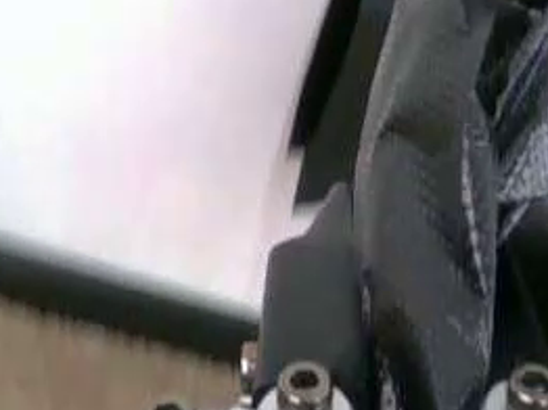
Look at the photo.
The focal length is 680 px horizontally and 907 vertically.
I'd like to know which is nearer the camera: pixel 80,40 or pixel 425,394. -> pixel 425,394
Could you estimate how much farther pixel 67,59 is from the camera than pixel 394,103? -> 29.3 cm
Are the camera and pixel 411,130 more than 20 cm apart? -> no
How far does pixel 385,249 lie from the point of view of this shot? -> 10.2 cm
